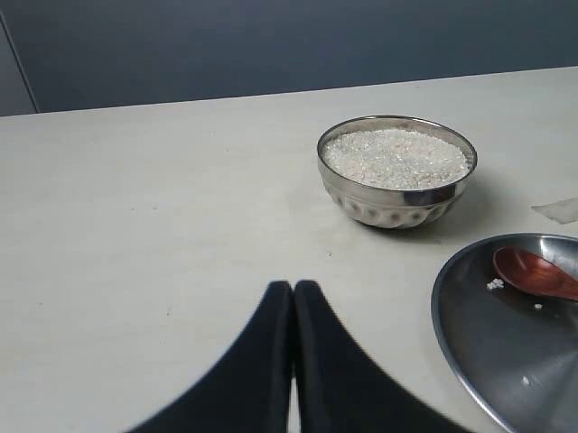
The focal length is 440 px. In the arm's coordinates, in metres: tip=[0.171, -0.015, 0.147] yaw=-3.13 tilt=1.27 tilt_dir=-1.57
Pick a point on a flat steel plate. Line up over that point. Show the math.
Flat steel plate: at (492, 338)
Spot straight below the gripper: below the picture
Gap right in the picture ~ 0.141 m
Gap up in the picture ~ 0.108 m
Picture right, in the arm's axes = (cos(yaw), sin(yaw)) = (cos(-3.13), sin(-3.13)) = (-1.000, -0.012)
Picture up, in the arm's axes = (-sin(yaw), cos(yaw)) = (0.012, -1.000)
Move = gap right * picture right + gap up * picture up = 0.141 * (-1.000, -0.012) + 0.108 * (0.012, -1.000) = (-0.140, -0.110) m
New position = tip + move = (0.171, -0.015) + (-0.140, -0.110) = (0.031, -0.125) m
Distance to move = sqrt((-0.140)**2 + (-0.110)**2) = 0.178 m
Lined up already (within 0.02 m)? 0.178 >= 0.02, so no
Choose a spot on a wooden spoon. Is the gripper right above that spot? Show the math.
Wooden spoon: at (535, 272)
Spot straight below the gripper: below the picture
Gap right in the picture ~ 0.190 m
Gap up in the picture ~ 0.161 m
Picture right, in the arm's axes = (cos(yaw), sin(yaw)) = (cos(-3.13), sin(-3.13)) = (-1.000, -0.012)
Picture up, in the arm's axes = (-sin(yaw), cos(yaw)) = (0.012, -1.000)
Move = gap right * picture right + gap up * picture up = 0.190 * (-1.000, -0.012) + 0.161 * (0.012, -1.000) = (-0.188, -0.163) m
New position = tip + move = (0.171, -0.015) + (-0.188, -0.163) = (-0.017, -0.178) m
Distance to move = sqrt((-0.188)**2 + (-0.163)**2) = 0.249 m
Lined up (within 0.02 m)? 0.249 >= 0.02, so no
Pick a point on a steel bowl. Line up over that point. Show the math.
Steel bowl: at (396, 171)
Spot straight below the gripper: below the picture
Gap right in the picture ~ 0.092 m
Gap up in the picture ~ 0.233 m
Picture right, in the arm's axes = (cos(yaw), sin(yaw)) = (cos(-3.13), sin(-3.13)) = (-1.000, -0.012)
Picture up, in the arm's axes = (-sin(yaw), cos(yaw)) = (0.012, -1.000)
Move = gap right * picture right + gap up * picture up = 0.092 * (-1.000, -0.012) + 0.233 * (0.012, -1.000) = (-0.089, -0.234) m
New position = tip + move = (0.171, -0.015) + (-0.089, -0.234) = (0.082, -0.249) m
Distance to move = sqrt((-0.089)**2 + (-0.234)**2) = 0.250 m
Lined up already (within 0.02 m)? 0.250 >= 0.02, so no
